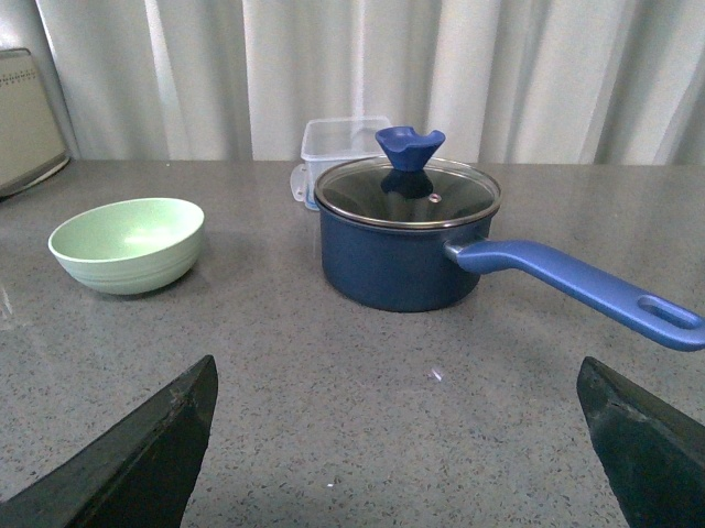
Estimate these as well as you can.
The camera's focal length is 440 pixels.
Along the tool axis, the pale mint-green matte bowl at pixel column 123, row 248 sits beyond the tool tip by 0.335 m.
From the hand's current position, the pale mint-green matte bowl is to the left.
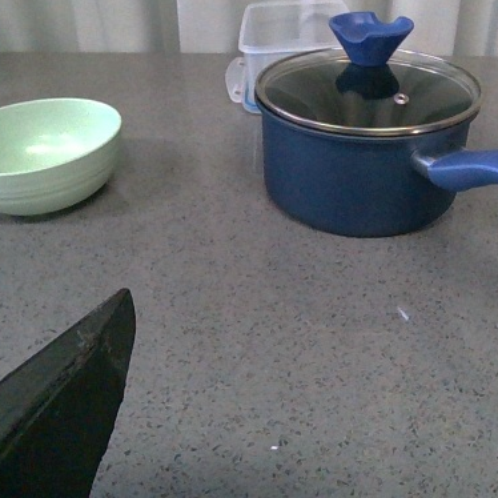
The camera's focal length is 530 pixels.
Along the tool axis, the pale mint-green matte bowl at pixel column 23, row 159 sits beyond the tool tip by 0.334 m.
From the hand's current position, the pale mint-green matte bowl is to the left.
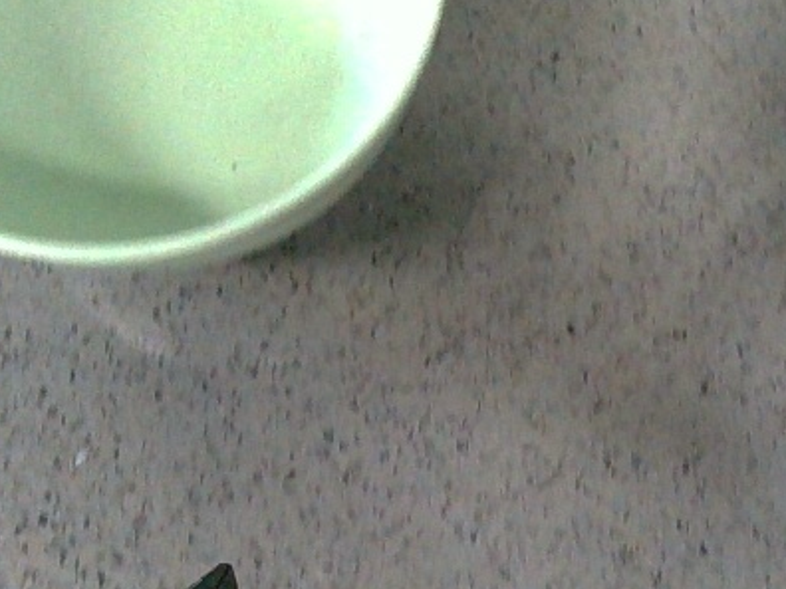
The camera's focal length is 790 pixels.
Along the tool axis, the pale mint-green matte bowl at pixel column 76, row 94 sits beyond the tool tip by 0.148 m.
From the hand's current position, the pale mint-green matte bowl is to the left.
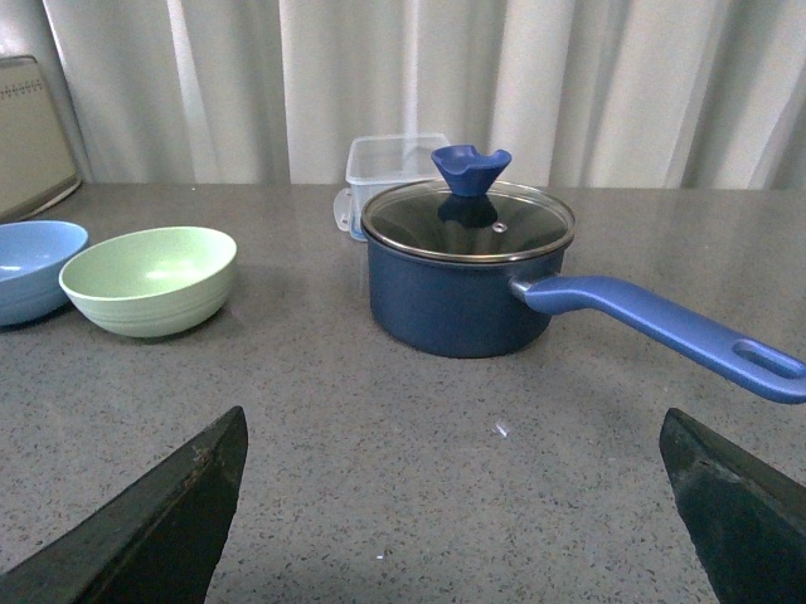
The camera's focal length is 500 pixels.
Along the tool axis, the pale mint-green matte bowl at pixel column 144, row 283 sits beyond the tool tip by 0.336 m.
From the hand's current position, the pale mint-green matte bowl is to the left.
